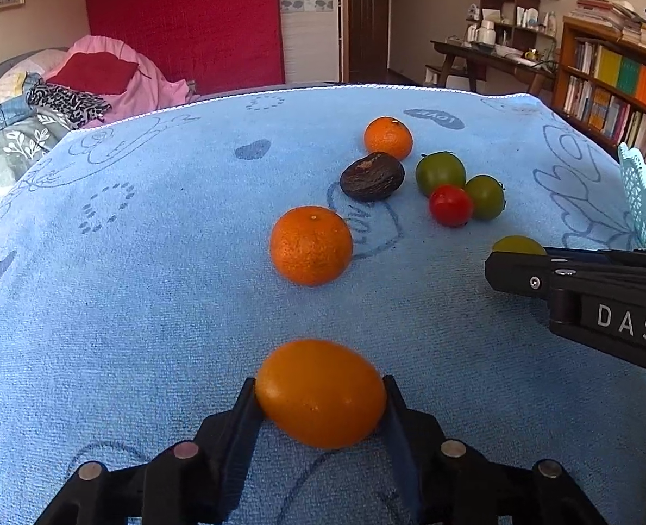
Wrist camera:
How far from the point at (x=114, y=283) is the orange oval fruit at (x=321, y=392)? 13.9 centimetres.
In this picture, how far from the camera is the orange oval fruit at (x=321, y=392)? 9.4 centimetres.
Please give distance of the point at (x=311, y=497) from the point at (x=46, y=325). 16.6 centimetres.
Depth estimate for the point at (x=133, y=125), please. 36.4 centimetres.
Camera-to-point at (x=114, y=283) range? 16.2 centimetres.
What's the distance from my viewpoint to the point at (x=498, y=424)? 11.1 centimetres.
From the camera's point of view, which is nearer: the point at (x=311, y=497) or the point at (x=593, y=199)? The point at (x=311, y=497).
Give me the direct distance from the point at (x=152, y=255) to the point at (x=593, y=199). 36.8 centimetres.
